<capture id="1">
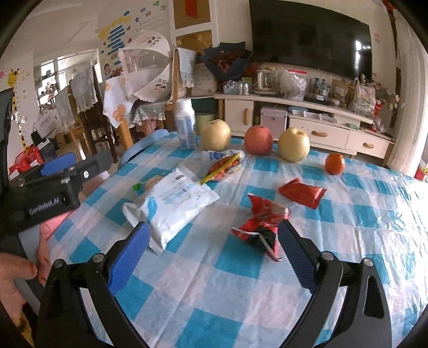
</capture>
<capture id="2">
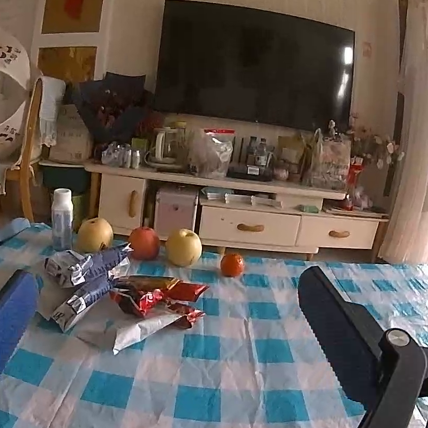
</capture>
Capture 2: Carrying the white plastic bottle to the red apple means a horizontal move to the right in the frame.
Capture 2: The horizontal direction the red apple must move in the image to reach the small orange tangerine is right.
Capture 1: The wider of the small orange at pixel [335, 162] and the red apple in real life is the red apple.
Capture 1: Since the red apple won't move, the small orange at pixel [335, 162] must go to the left in the image to meet it.
